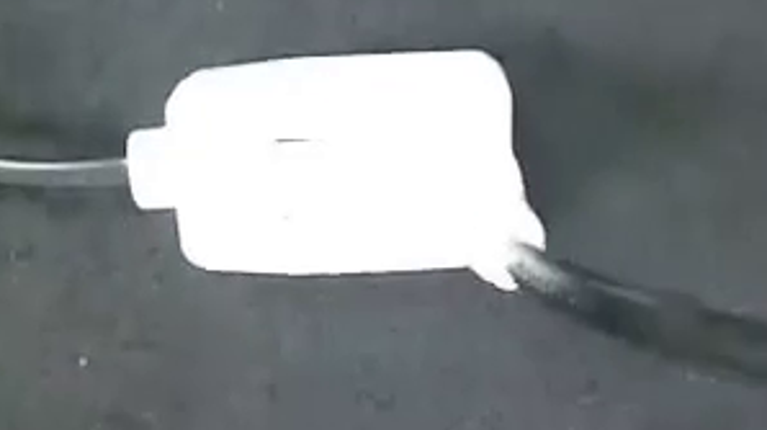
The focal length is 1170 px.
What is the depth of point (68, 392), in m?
0.207
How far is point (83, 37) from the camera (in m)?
0.178
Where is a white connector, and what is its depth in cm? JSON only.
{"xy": [312, 166], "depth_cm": 17.1}
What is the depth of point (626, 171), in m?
0.184
